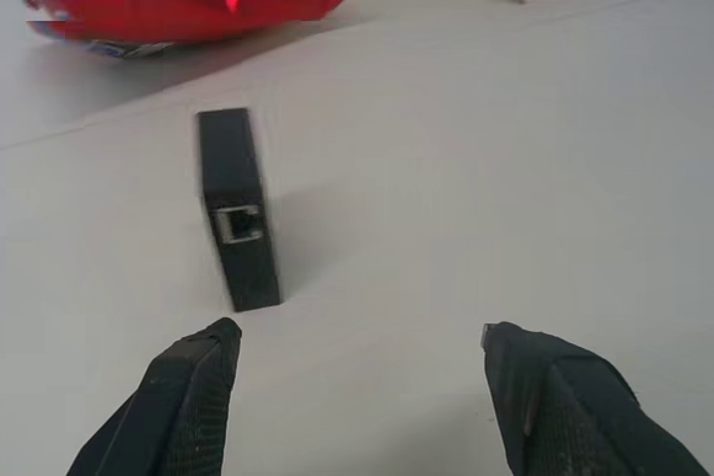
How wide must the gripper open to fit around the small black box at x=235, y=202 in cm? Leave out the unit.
1.7
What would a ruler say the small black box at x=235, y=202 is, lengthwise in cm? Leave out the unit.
7.2
